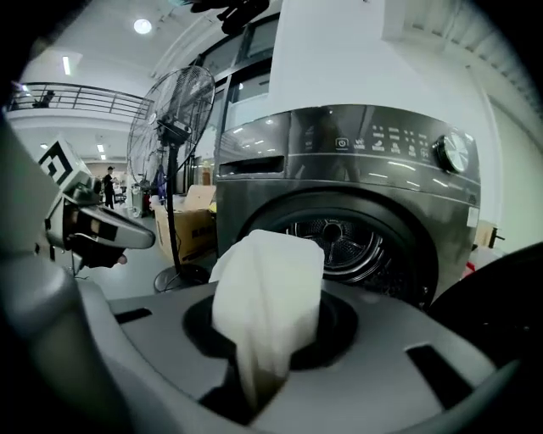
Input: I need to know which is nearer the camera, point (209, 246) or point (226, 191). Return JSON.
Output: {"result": "point (226, 191)"}
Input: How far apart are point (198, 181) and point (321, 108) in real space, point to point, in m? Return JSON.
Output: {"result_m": 2.383}
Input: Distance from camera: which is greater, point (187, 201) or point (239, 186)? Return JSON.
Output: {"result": "point (187, 201)"}
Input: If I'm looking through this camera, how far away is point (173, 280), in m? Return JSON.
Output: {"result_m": 0.690}
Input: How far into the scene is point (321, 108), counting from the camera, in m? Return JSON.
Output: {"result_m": 0.170}
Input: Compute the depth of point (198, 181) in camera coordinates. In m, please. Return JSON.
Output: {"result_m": 2.052}
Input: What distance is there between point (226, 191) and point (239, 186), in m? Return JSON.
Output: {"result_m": 0.045}
